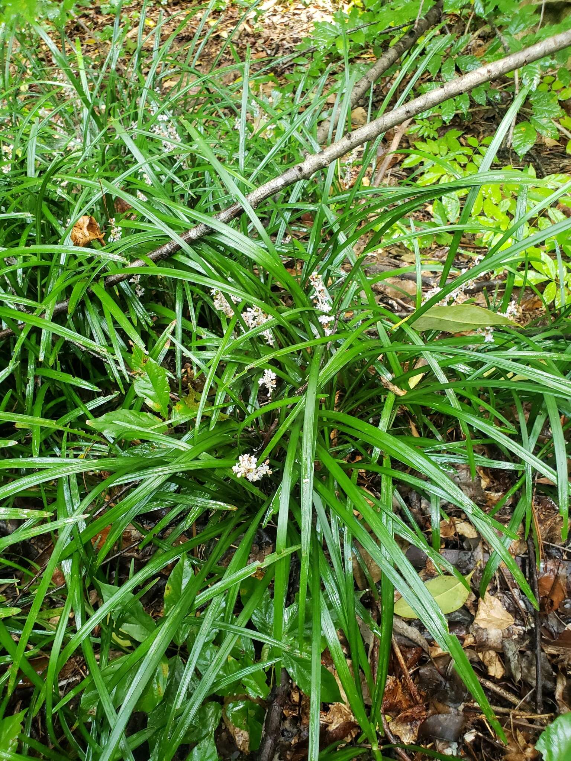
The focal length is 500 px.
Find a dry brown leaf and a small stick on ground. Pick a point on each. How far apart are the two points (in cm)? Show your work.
Dry brown leaf: at (238, 734), depth ≈ 39.2 cm
Small stick on ground: at (536, 622), depth ≈ 40.7 cm
Difference in the image plane ≈ 25.7 cm
Depth difference = 40.7 - 39.2 = 1.5 cm
Distance = sqrt(difference in the image plane^2 + depth difference^2) = sqrt(25.7^2 + 1.5^2) = 25.7 cm
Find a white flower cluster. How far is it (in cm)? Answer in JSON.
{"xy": [248, 315], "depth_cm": 48.5}
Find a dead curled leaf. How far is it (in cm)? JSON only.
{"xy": [493, 613], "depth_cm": 43.6}
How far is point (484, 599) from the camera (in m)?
0.440
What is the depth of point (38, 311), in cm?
44.4
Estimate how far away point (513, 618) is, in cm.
43.5
